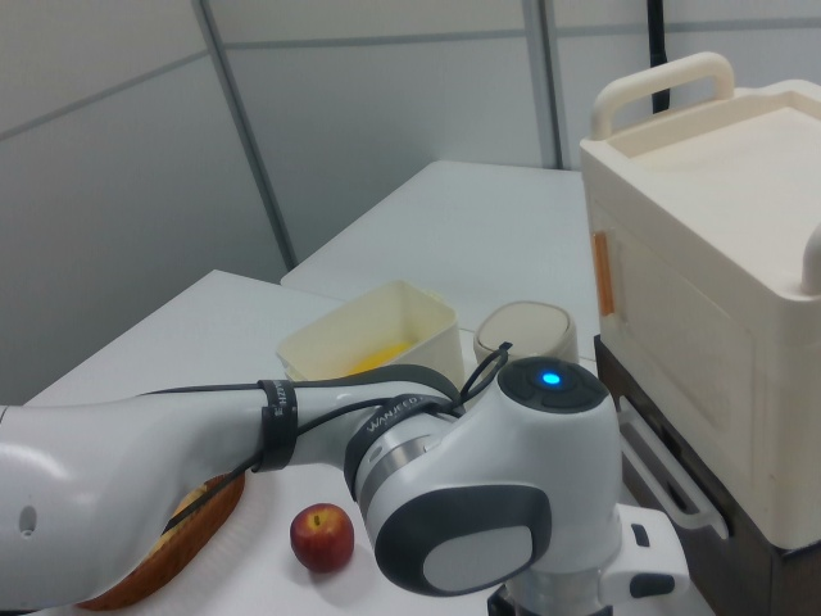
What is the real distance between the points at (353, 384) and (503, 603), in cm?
24.2
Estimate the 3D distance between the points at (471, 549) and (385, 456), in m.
0.082
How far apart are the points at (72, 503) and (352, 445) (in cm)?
20.0
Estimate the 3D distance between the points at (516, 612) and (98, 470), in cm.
34.0
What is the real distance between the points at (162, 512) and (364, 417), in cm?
15.6
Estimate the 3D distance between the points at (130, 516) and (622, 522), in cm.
34.5
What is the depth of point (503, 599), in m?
0.657
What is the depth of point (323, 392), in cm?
55.9
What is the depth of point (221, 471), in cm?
53.7
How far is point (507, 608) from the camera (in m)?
0.659
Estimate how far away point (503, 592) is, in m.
0.661
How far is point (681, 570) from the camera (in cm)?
54.3
